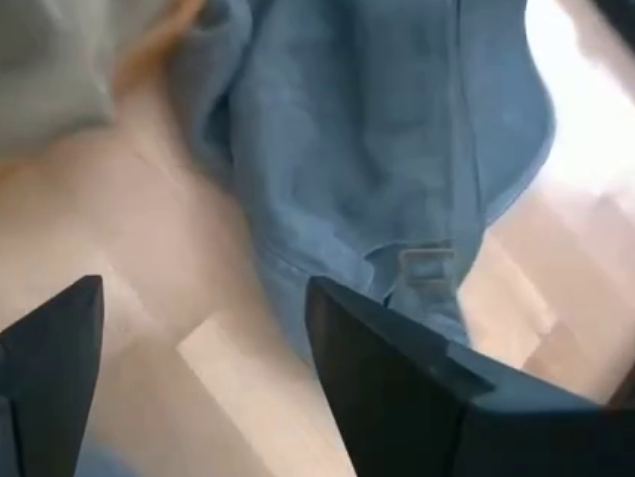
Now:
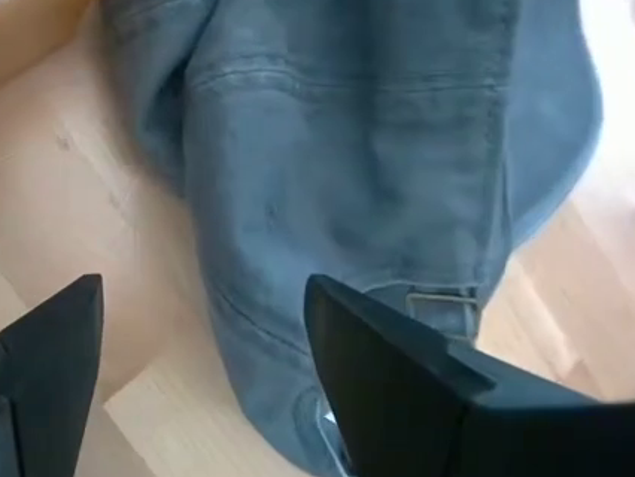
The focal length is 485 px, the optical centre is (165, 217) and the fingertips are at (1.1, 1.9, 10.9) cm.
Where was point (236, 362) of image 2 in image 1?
[279, 298]
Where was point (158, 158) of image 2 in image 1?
[210, 161]
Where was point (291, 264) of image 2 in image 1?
[314, 222]
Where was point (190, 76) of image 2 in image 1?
[233, 100]
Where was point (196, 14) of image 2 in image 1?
[235, 58]
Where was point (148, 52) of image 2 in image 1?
[204, 85]
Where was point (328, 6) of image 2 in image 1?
[327, 48]
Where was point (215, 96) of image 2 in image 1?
[252, 112]
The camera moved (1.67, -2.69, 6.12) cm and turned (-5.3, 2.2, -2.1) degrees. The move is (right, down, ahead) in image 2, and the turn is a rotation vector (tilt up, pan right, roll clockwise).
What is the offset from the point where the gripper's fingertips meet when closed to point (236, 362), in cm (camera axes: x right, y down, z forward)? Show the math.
Match in image 1: (279, 298)
Lens distortion: small
Without the rotation = (279, 298) rotated by (5.3, -2.2, 2.1) degrees = (256, 256)
Shift in y = 256 - 362 = -106 px
Pixels from centre = 256 - 217 = 39 px
Depth = (focal length * move down - pixels from centre * move ahead) / shift = (485 * (-2.69) - 39 * 6.12) / (-106) = (-1304.65 - 238.68) / (-106) = -1543.33 / (-106) = 14.6 cm
Right of the camera = (x - centre x) * depth / focal length = (236 - 165) * 14.6 / 485 = 2.1 cm
Down from the camera = (y - centre y) * depth / focal length = (362 - 217) * 14.6 / 485 = 4.4 cm
Offset = (right, down, depth) - fingertips = (2.1, 4.4, 14.6) - (1.1, 1.9, 10.9) = (1.0, 2.5, 3.7) cm
Between the fingers? no
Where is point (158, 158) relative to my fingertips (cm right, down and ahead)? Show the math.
Match in image 1: (210, 161)
Lens distortion: small
Without the rotation = (210, 161) rotated by (5.3, -2.2, 2.1) degrees = (195, 117)
Shift in y = 117 - 158 = -41 px
Pixels from centre = 117 - 217 = -100 px
Depth = (focal length * move down - pixels from centre * move ahead) / shift = (485 * (-2.69) - (-100) * 6.12) / (-41) = (-1304.65 - (-612)) / (-41) = -692.65 / (-41) = 16.9 cm
Right of the camera = (x - centre x) * depth / focal length = (158 - 165) * 16.9 / 485 = -0.2 cm
Down from the camera = (y - centre y) * depth / focal length = (158 - 217) * 16.9 / 485 = -2.1 cm
Offset = (right, down, depth) - fingertips = (-0.2, -2.1, 16.9) - (1.1, 1.9, 10.9) = (-1.3, -4.0, 6.0) cm
Between the fingers? no
